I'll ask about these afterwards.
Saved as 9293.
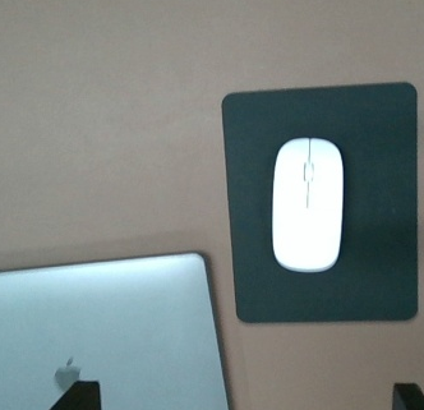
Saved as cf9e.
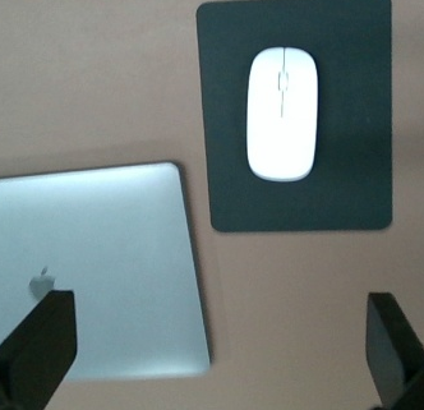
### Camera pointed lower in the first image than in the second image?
no

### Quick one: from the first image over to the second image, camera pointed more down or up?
down

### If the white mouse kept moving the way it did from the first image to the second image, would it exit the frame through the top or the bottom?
the top

